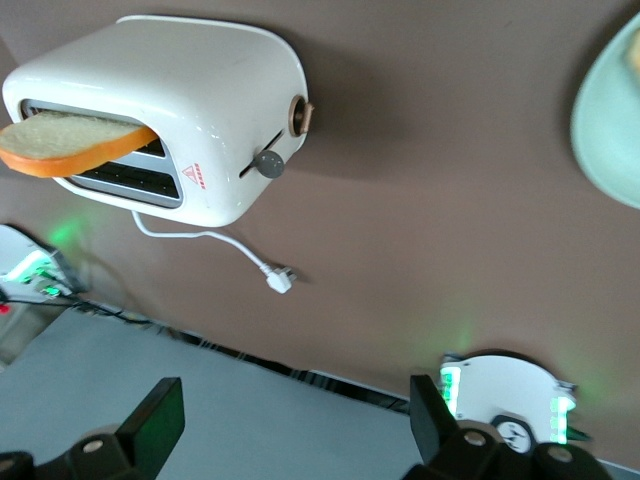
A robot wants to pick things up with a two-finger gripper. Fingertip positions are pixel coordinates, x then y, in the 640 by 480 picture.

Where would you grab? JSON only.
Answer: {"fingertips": [[272, 259], [293, 283]]}

